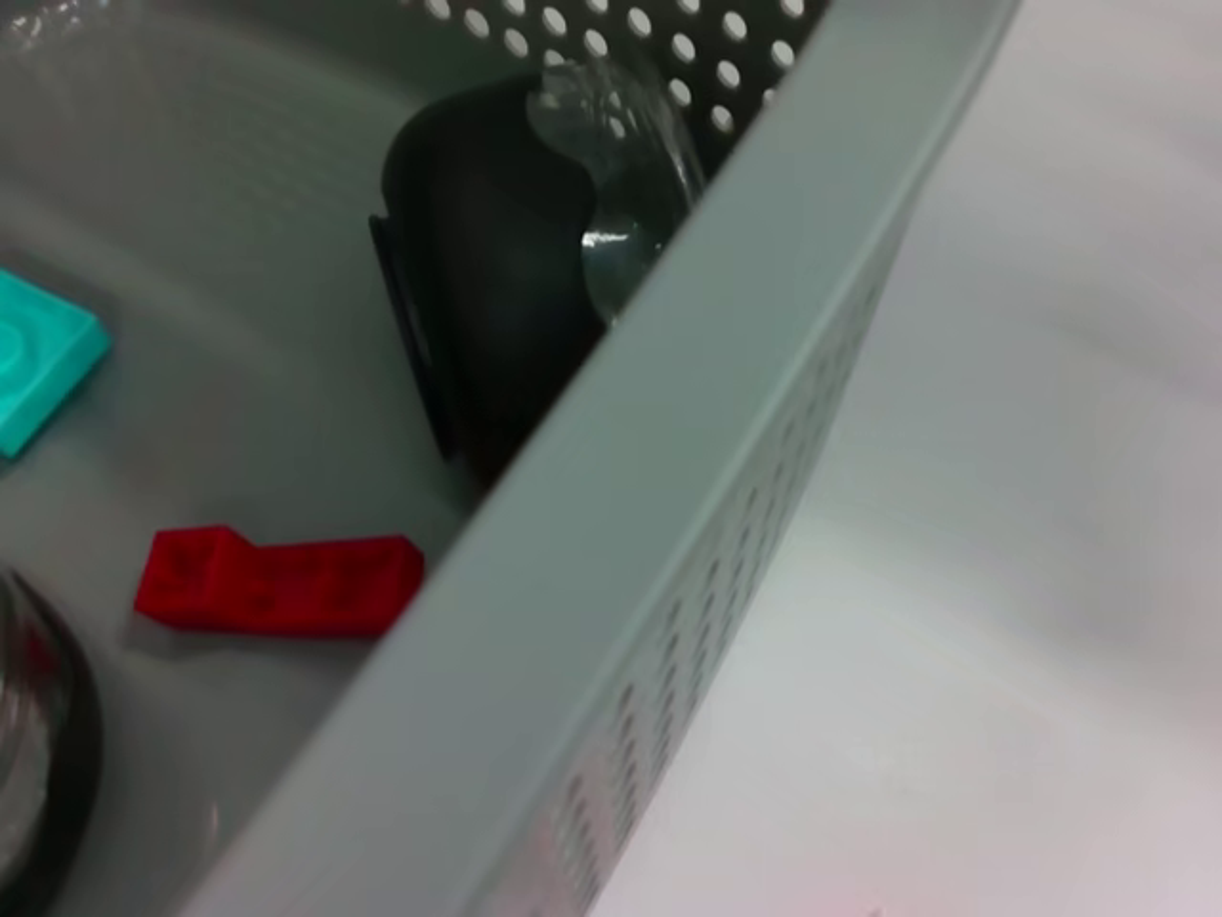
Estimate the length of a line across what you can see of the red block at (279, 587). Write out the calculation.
Real span ≈ 1.6 cm
Edges: (277, 637), (281, 545)
Apparent span = √((281 − 277)² + (637 − 545)²) = 92 px
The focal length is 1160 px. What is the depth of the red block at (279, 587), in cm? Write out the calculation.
Depth = focal length × real span / apparent span = 1160 × 1.6 / 92 = 20.2 cm
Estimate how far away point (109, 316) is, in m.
0.249
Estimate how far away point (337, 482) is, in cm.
23.0
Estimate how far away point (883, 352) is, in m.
0.242
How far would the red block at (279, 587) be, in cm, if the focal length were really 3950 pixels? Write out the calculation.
Depth = focal length × real span / apparent span = 3950 × 1.6 / 92 = 68.7 cm
